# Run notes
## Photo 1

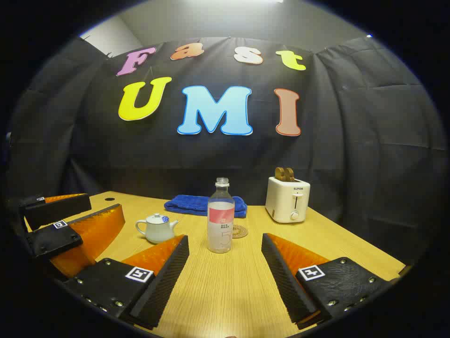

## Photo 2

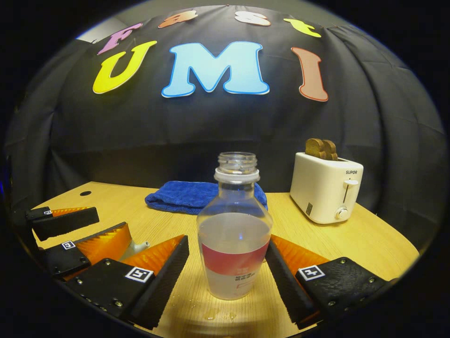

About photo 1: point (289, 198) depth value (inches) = 17.3
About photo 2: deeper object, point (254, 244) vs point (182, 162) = point (182, 162)
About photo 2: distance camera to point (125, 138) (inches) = 17.4
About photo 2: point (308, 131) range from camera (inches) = 17.4
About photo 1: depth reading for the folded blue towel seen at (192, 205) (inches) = 21.2
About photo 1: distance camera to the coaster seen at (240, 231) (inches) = 16.0
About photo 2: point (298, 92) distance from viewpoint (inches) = 16.1
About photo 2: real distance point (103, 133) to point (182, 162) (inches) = 14.9
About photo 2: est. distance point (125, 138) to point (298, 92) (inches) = 25.2
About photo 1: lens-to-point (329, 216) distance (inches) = 25.5
